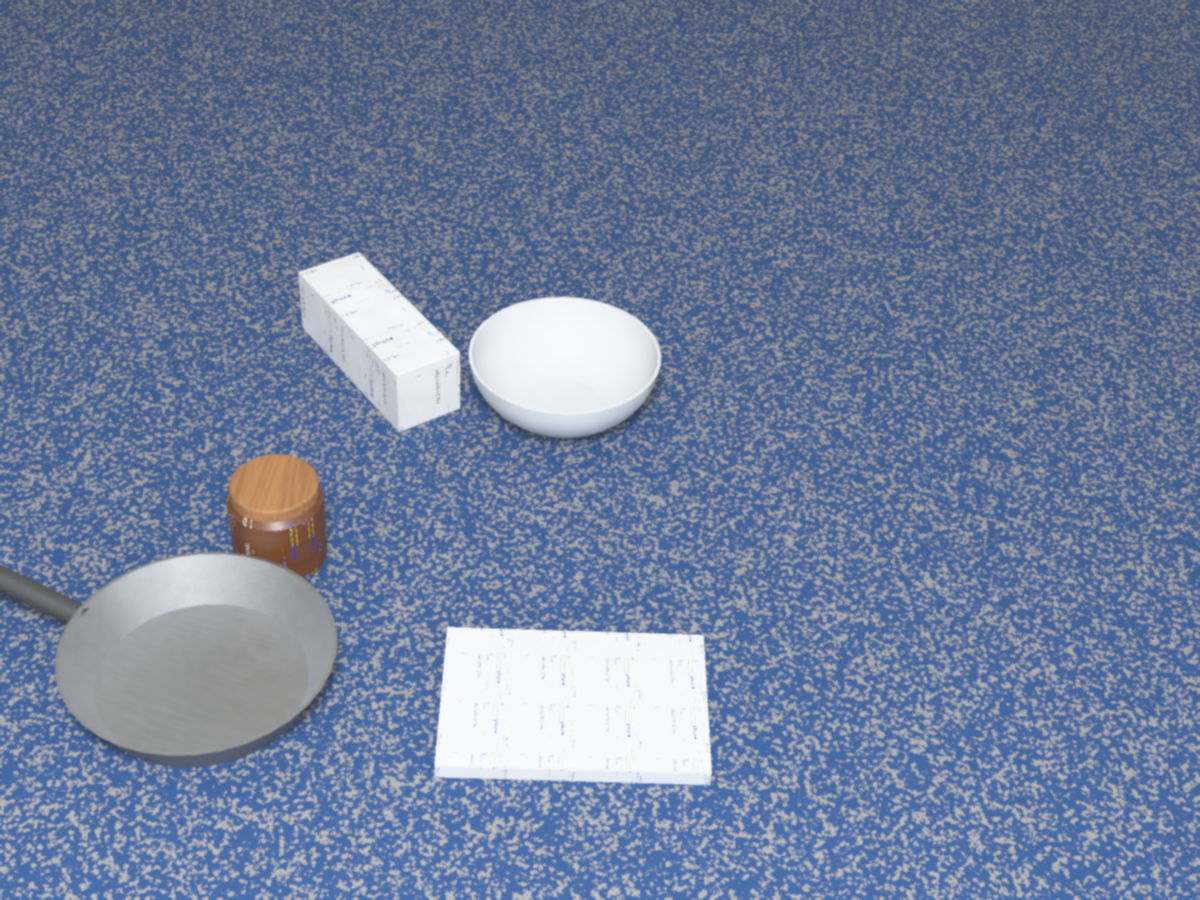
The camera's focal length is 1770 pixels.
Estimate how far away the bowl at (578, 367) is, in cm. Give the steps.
Real size ≈ 19.7 cm
Endpoints: (471, 367), (659, 367)
Size in the image = 659 - 471 = 188 px
Distance = focal length * real size / size in the image = 1770 * 19.7 / 188 = 185.5 cm
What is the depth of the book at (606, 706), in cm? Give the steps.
Real size ≈ 23.2 cm
Endpoints: (441, 702), (707, 709)
Size in the image = sqrt((707 - 441)^2 + (709 - 702)^2) = 266 px
Distance = focal length * real size / size in the image = 1770 * 23.2 / 266 = 154.4 cm
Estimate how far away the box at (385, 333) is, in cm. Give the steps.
Real size ≈ 10.3 cm
Endpoints: (344, 371), (414, 307)
Size in the image = sqrt((414 - 344)^2 + (371 - 307)^2) = 95 px
Distance = focal length * real size / size in the image = 1770 * 10.3 / 95 = 191.9 cm
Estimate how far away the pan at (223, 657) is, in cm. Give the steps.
Real size ≈ 23.8 cm
Endpoints: (55, 668), (335, 651)
Size in the image = sqrt((335 - 55)^2 + (668 - 651)^2) = 281 px
Distance = focal length * real size / size in the image = 1770 * 23.8 / 281 = 149.9 cm
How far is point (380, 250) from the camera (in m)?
2.09
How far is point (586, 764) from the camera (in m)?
1.49
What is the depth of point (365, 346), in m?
1.83
